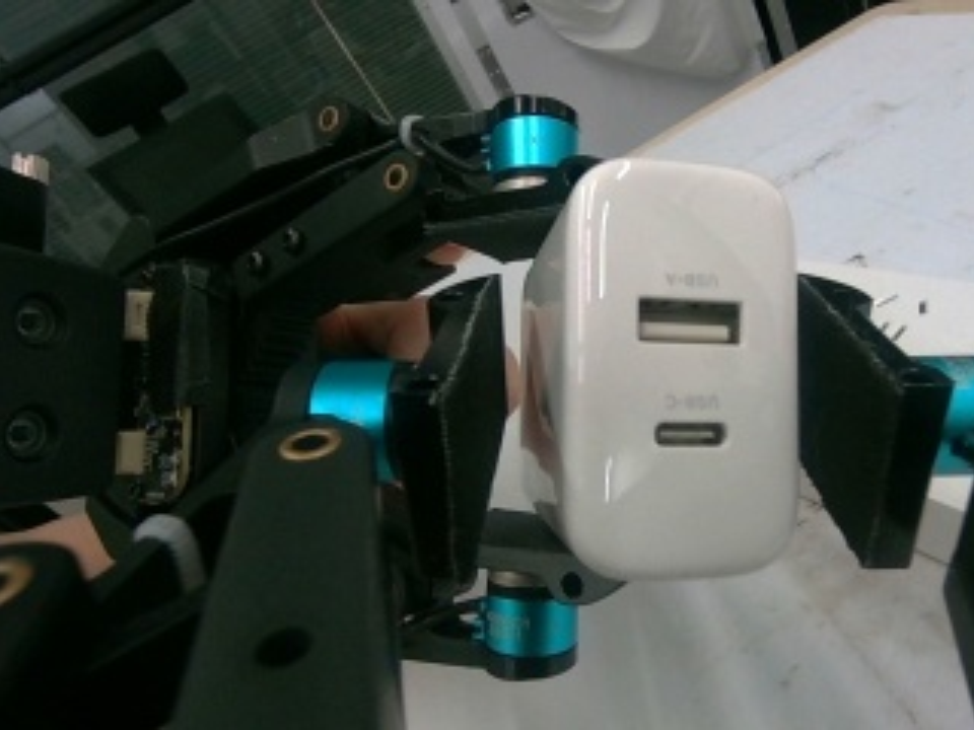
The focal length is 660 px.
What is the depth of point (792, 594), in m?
0.200
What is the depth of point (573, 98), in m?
1.862
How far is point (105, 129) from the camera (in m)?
2.135
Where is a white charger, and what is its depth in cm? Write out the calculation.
Position in the image: (658, 290)
Endpoints: (658, 162), (658, 576)
Apparent size = 576 - 162 = 414 px
Real size ≈ 4.9 cm
Depth = focal length · real size / apparent size = 660 · 4.9 / 414 = 7.8 cm
